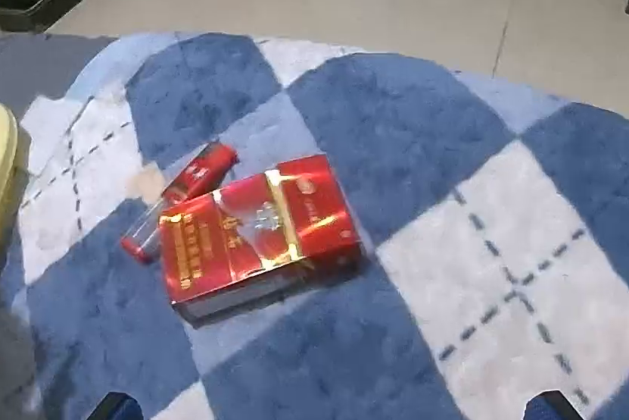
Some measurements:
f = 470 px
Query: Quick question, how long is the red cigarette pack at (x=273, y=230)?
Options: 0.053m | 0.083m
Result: 0.083m
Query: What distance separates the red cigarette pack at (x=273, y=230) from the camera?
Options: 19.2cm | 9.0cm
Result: 19.2cm
